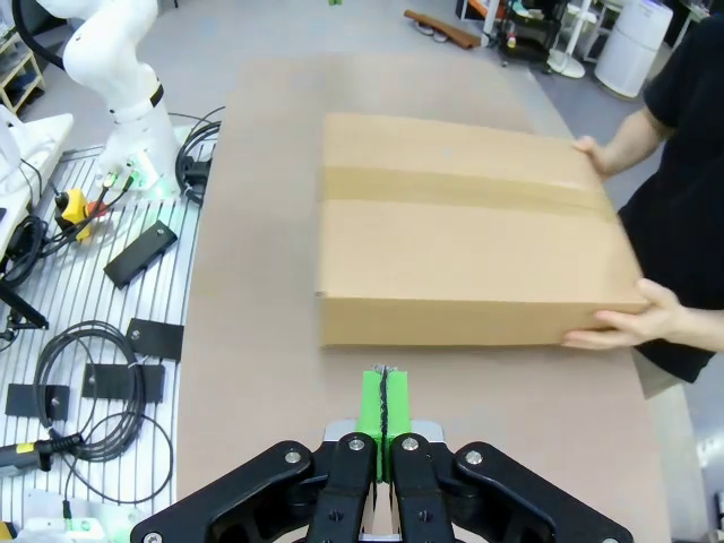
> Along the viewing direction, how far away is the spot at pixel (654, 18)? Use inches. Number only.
71.8
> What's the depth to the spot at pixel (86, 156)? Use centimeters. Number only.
83.8
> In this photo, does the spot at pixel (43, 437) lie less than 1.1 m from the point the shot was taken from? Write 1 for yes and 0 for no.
1
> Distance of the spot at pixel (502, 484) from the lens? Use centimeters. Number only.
8.6
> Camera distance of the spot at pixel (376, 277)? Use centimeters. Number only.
36.2
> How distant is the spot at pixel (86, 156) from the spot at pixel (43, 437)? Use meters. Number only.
0.689
